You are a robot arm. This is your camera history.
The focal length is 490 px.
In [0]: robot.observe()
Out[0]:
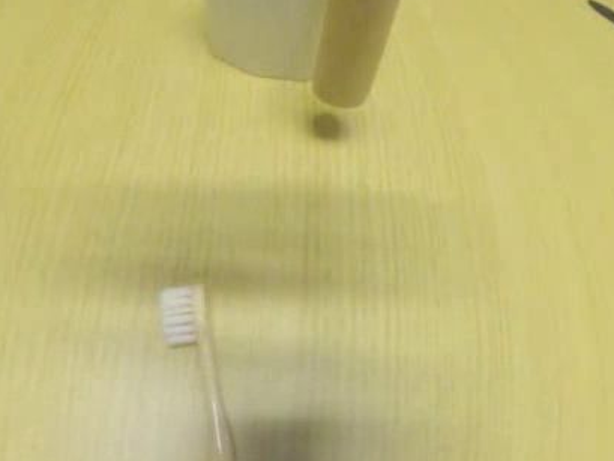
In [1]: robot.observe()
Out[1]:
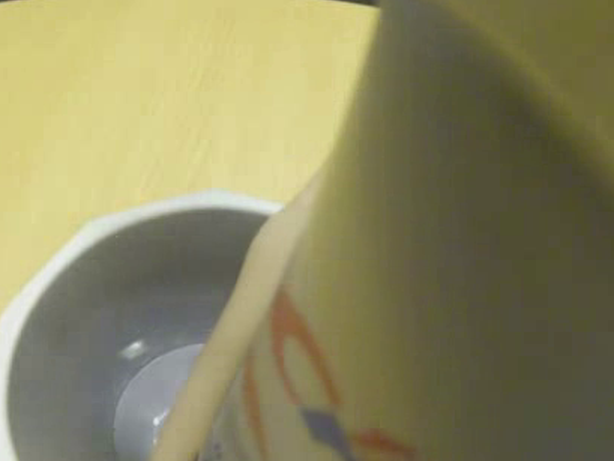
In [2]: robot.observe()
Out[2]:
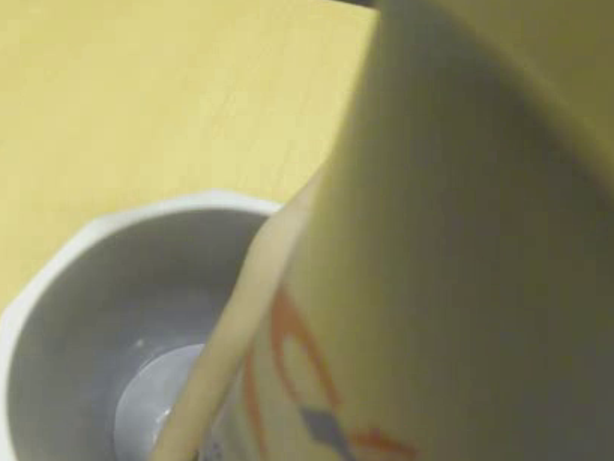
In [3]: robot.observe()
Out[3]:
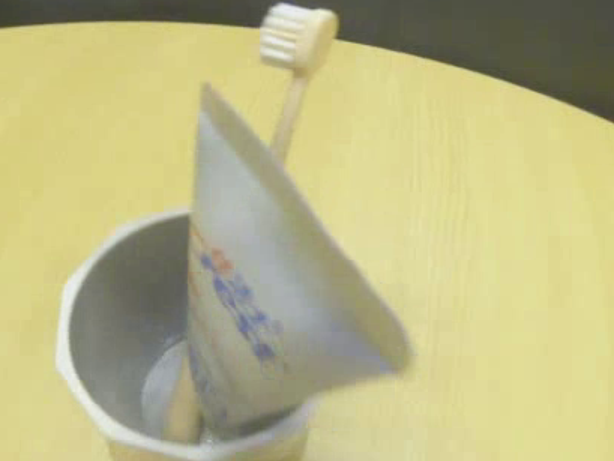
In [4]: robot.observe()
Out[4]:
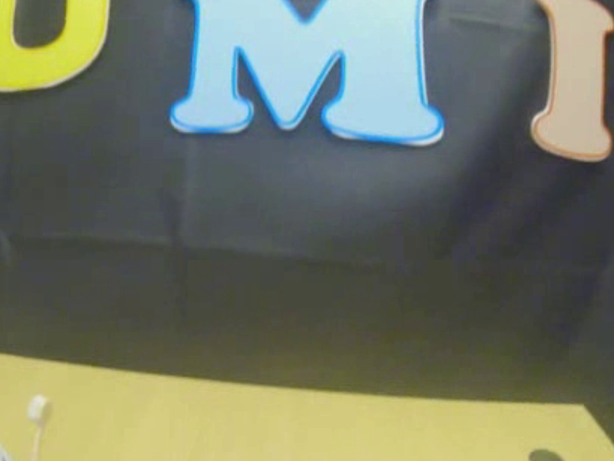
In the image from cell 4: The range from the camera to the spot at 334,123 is 60.4 cm.
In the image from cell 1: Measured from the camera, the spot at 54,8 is 34.7 cm away.
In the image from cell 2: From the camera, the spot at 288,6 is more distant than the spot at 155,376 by 20.9 cm.
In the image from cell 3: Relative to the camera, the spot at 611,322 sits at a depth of 26.5 cm.
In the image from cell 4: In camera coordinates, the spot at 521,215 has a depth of 61.1 cm.
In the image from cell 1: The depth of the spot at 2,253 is 19.9 cm.
